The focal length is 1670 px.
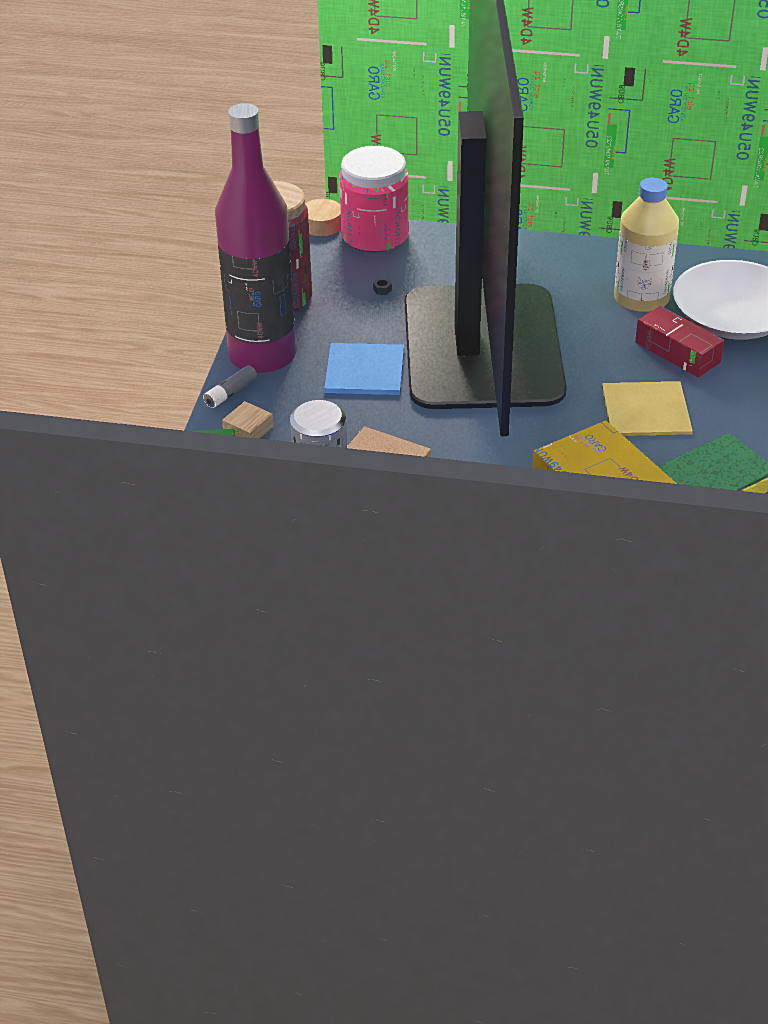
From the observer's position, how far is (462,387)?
71.06 inches

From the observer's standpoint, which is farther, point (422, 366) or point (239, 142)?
point (422, 366)

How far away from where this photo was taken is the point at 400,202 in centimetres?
198.0

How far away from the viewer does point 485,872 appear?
1.482 metres

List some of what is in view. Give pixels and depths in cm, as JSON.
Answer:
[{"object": "bowl", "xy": [725, 298], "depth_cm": 193.0}, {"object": "block", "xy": [249, 421], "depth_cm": 175.1}]

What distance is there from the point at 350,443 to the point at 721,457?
377 mm

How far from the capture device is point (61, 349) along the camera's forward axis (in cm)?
289.4

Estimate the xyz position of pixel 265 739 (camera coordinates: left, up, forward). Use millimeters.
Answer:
(100, -192, 1412)

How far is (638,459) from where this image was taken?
165.0 centimetres

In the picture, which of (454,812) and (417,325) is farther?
(417,325)

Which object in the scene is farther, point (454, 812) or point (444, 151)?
point (444, 151)

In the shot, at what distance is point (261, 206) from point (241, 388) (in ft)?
0.681

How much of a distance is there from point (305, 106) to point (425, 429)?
1.914 metres

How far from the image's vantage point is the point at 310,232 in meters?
2.046

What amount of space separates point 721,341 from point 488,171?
343 mm

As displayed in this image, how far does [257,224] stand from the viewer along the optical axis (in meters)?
1.719

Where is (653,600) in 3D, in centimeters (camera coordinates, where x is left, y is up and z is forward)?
(-19.7, -6.5, 122.0)

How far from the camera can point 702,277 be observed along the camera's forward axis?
1931 mm
